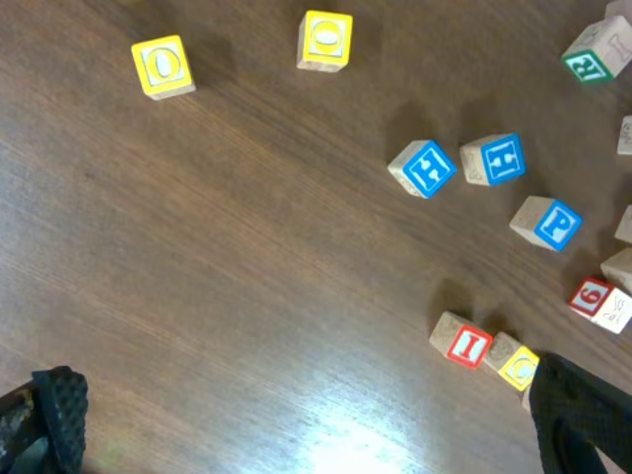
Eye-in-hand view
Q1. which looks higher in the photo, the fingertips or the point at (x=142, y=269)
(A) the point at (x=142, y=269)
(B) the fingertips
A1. (A) the point at (x=142, y=269)

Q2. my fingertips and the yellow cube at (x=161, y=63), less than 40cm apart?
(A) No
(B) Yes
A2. (B) Yes

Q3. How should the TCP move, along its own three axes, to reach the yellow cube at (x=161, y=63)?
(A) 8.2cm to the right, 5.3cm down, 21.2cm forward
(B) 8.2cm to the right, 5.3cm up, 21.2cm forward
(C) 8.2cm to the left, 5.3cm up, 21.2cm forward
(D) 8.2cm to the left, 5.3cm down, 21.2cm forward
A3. (C) 8.2cm to the left, 5.3cm up, 21.2cm forward

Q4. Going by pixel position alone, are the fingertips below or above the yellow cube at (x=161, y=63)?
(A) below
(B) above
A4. (A) below

